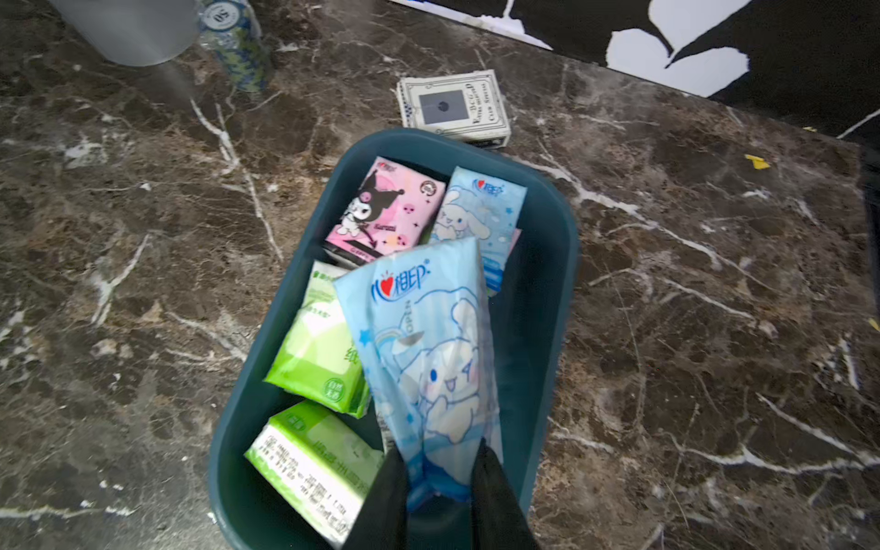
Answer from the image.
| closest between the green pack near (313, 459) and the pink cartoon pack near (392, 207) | green pack |
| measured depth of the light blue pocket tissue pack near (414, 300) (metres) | 0.10 |
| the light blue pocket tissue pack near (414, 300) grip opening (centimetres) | 4 |
